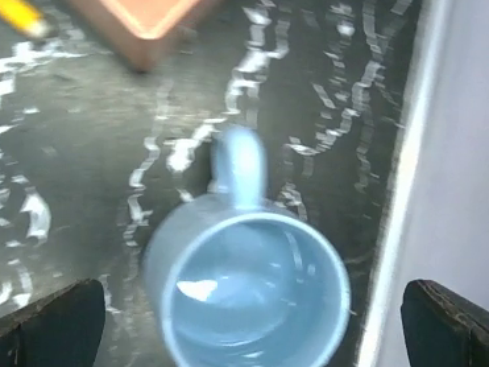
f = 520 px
Compute the lateral displacement of the blue cup at (249, 293) from the center of the fingertips.
left 1.1 cm
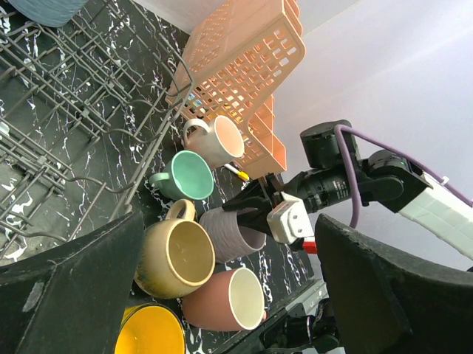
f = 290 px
Compute the lateral displacement of the grey-green mug at (186, 178) from the center of the fingertips.
left 7.9 cm
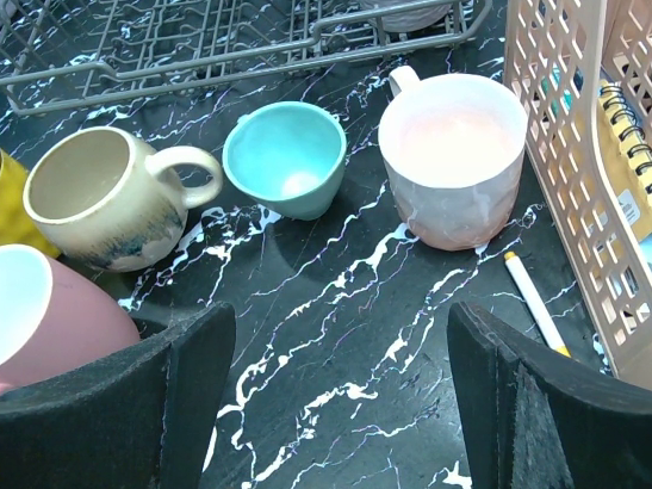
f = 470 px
Compute the lateral displacement of the white pen at (517, 271) from the center of the fingertips.
right 11.1 cm
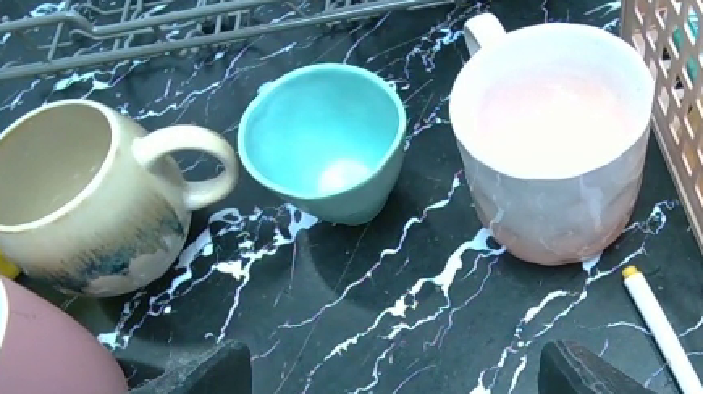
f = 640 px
Compute the lateral displacement of the tan cup at (122, 209) from the center of the fingertips.
left 14.6 cm
